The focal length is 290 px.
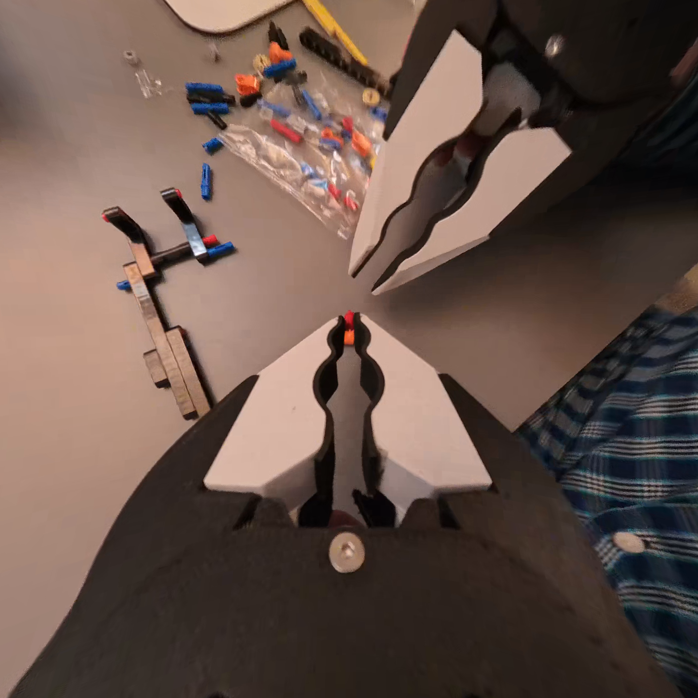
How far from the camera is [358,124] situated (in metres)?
0.213

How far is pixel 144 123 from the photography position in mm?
200

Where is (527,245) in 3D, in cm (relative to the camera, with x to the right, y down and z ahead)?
(12.9, -7.5, 21.2)

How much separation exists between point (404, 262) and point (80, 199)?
21.0 cm

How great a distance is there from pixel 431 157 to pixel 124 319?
0.193m

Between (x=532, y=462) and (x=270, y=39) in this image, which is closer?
(x=532, y=462)

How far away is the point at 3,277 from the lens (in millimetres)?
176

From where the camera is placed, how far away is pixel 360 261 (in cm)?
15.6

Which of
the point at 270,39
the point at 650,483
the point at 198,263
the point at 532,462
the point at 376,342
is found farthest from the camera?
the point at 270,39

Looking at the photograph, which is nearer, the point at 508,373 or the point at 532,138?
the point at 532,138

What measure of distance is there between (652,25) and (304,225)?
6.59 inches

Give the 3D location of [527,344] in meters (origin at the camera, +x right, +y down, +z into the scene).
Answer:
(0.122, -0.003, 0.200)

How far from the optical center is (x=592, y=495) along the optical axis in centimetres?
15.2

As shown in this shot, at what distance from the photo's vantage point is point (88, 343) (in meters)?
0.175

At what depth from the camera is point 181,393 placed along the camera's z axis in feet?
0.555

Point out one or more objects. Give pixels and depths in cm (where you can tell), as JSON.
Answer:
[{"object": "orange connector", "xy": [349, 337]}, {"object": "plaid sleeve", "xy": [623, 453], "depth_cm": 14.8}, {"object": "grey tabletop", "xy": [264, 283], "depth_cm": 19.1}, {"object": "black beam assembly", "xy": [149, 308], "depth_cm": 17.4}]

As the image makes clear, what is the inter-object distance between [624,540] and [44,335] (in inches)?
12.90

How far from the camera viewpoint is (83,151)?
19.3 cm
